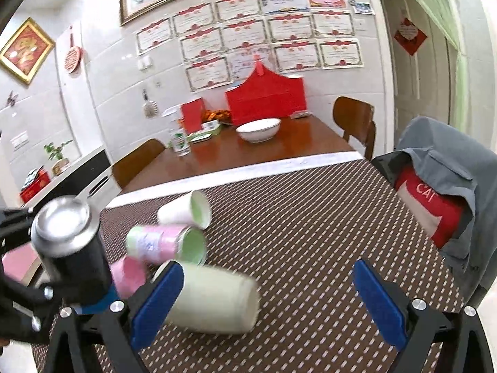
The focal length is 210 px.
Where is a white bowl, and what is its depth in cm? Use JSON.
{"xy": [256, 132], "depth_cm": 72.0}
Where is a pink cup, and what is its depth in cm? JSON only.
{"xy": [127, 272], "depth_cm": 23.9}
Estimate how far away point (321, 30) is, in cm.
93.3
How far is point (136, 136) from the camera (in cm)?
127.5
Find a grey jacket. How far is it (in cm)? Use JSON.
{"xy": [425, 136], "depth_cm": 49.8}
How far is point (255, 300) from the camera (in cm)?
20.6
